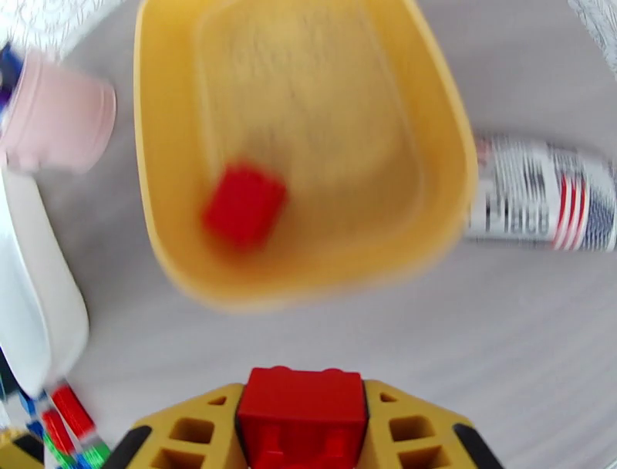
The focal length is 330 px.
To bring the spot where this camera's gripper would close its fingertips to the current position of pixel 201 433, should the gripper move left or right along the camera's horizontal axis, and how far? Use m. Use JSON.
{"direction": "left", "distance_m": 0.030}

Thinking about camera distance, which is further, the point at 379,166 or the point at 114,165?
the point at 114,165

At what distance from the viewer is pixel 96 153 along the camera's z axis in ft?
0.775

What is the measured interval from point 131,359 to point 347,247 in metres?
0.210

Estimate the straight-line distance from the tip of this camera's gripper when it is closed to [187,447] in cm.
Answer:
4.5

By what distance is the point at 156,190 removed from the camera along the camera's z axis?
157mm

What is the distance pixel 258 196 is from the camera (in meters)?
0.174

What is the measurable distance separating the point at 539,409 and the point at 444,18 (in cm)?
30.0

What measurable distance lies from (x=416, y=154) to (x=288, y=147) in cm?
7.9

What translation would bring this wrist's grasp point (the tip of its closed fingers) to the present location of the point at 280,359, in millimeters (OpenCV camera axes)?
(-21, 33, 117)

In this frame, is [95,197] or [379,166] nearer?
[379,166]

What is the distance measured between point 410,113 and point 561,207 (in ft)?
0.349

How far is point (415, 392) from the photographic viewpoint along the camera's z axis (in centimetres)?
18.8

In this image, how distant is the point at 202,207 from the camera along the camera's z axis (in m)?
0.194

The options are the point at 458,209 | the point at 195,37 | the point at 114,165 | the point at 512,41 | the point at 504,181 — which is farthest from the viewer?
the point at 114,165

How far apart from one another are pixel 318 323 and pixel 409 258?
0.092 metres

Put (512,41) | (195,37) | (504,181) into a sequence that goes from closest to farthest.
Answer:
(504,181) → (512,41) → (195,37)

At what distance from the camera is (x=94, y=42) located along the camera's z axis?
253 mm

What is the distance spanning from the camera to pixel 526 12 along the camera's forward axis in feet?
0.530

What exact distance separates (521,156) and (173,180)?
0.659 feet

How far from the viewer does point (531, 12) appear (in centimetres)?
16.0

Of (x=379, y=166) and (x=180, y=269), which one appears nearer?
(x=180, y=269)

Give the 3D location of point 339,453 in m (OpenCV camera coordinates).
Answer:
(0.008, 0.051, 0.063)

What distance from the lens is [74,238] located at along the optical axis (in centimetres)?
25.1

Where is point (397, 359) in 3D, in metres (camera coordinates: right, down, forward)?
(0.057, 0.077, 0.190)

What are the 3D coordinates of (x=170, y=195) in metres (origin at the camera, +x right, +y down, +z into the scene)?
(-0.075, -0.023, 0.166)

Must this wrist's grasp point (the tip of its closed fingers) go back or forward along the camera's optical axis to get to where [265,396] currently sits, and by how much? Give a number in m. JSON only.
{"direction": "back", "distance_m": 0.019}
